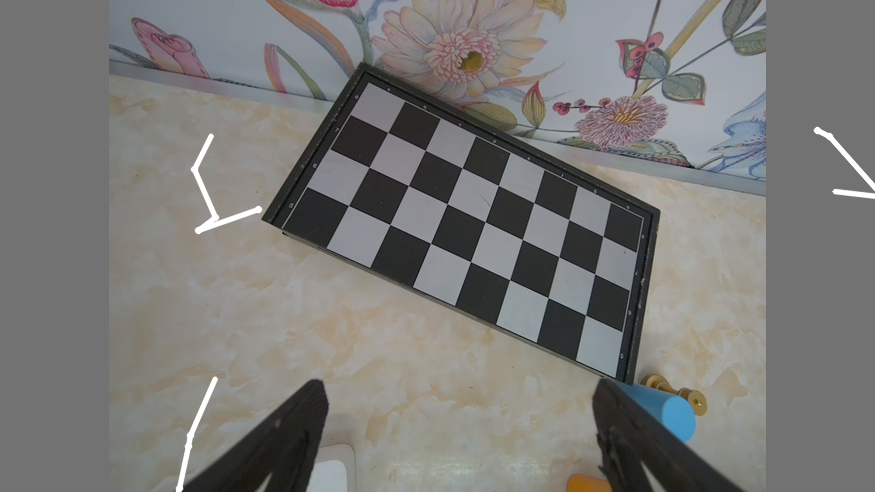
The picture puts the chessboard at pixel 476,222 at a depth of 0.236 meters.
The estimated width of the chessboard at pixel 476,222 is 0.156 meters.
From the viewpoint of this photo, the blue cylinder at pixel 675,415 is 0.206 meters away.
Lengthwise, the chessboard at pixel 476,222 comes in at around 0.313 meters.
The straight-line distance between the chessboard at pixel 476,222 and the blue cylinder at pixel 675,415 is 0.203 meters.
